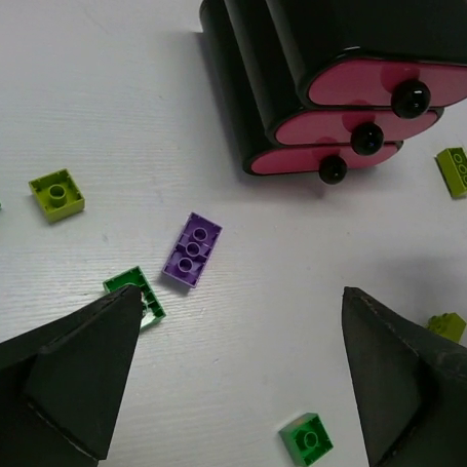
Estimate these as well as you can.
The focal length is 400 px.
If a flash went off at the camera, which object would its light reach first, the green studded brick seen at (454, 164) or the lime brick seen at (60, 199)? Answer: the lime brick
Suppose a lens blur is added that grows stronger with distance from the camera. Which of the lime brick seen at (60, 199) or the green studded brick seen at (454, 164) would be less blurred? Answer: the lime brick
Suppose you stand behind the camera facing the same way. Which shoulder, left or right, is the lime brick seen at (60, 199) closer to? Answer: left
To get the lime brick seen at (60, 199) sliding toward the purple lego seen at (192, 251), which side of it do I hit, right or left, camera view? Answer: left
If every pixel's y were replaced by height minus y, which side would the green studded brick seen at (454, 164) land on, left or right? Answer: right
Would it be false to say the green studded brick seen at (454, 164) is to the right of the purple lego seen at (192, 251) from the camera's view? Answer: no
